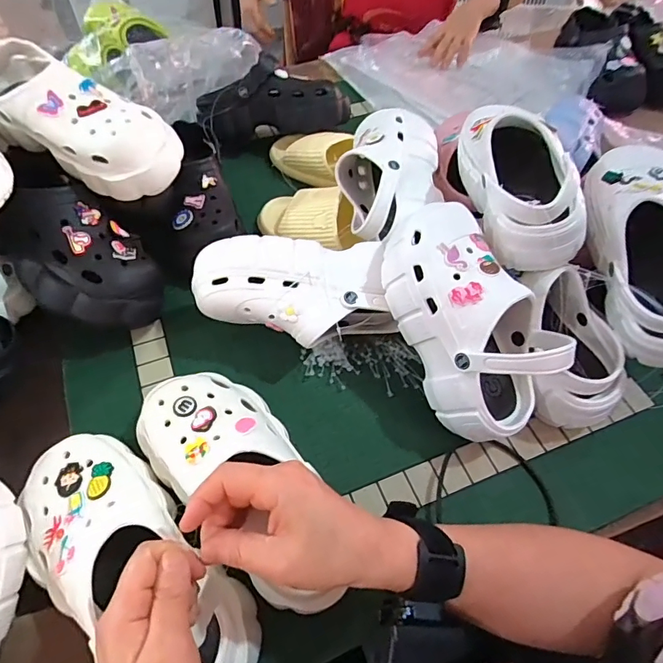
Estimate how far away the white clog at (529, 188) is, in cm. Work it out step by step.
Endpoints: (488, 105), (560, 267)
Real size ≈ 19.7 cm
Size in pixels = √((560 - 488)² + (267 - 105)²) = 177 px
Focal length ≈ 460 px
Distance from the camera = focal length · real size / size in pixels = 460 · 19.7 / 177 = 51.2 cm
